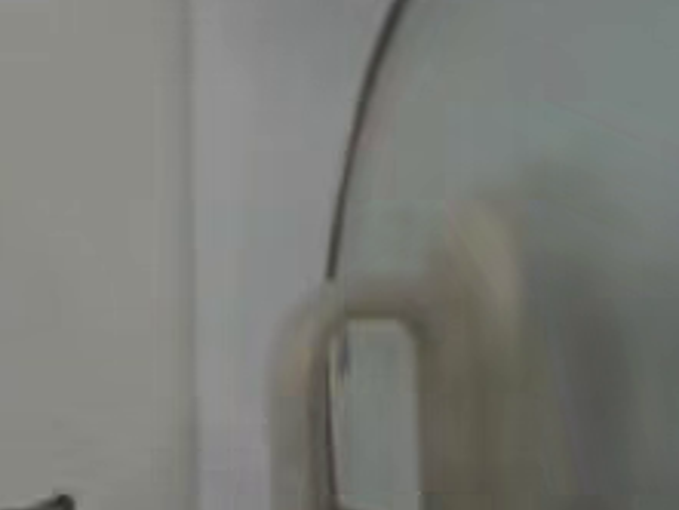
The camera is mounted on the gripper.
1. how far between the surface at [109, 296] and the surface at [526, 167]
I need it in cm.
around 31.2 centimetres
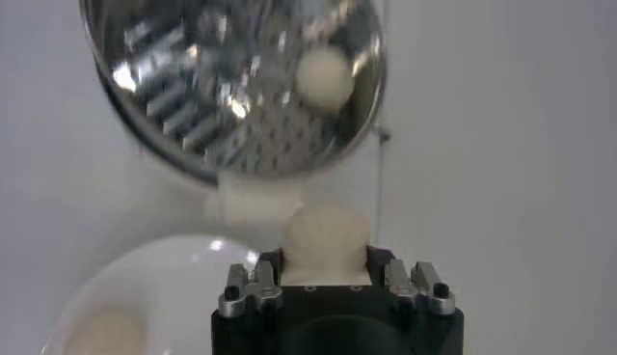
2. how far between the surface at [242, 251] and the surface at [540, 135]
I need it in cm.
around 85.4 centimetres
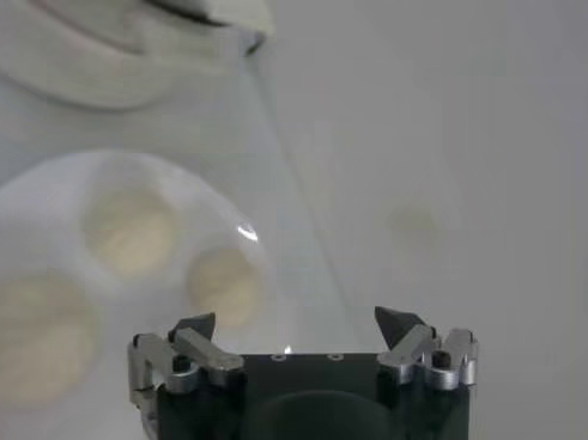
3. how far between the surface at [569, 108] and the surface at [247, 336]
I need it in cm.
around 40.7 centimetres
